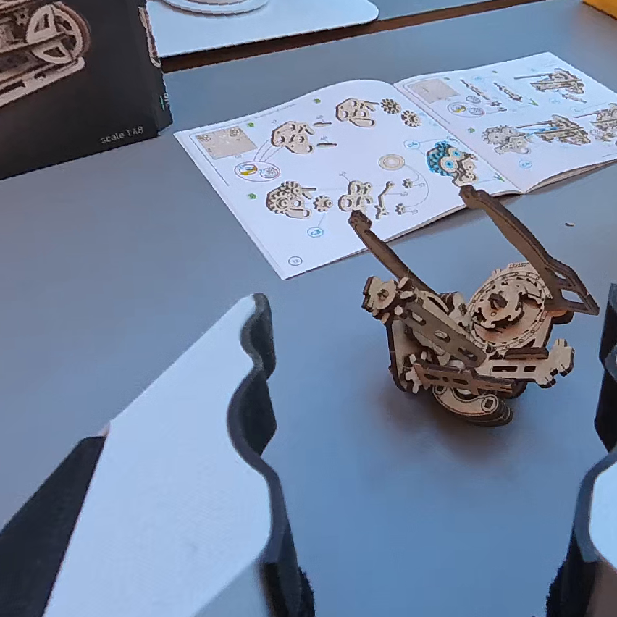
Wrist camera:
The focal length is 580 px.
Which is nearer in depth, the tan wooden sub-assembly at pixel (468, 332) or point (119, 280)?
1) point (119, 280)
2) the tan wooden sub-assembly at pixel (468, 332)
2
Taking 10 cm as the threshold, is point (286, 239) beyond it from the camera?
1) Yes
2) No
1
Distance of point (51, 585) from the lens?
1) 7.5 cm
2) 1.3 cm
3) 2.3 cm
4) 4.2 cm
1
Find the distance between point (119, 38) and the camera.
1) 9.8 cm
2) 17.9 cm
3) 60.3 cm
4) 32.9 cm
4
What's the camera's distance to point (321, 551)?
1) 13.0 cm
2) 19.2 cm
2
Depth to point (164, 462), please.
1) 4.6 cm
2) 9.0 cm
2
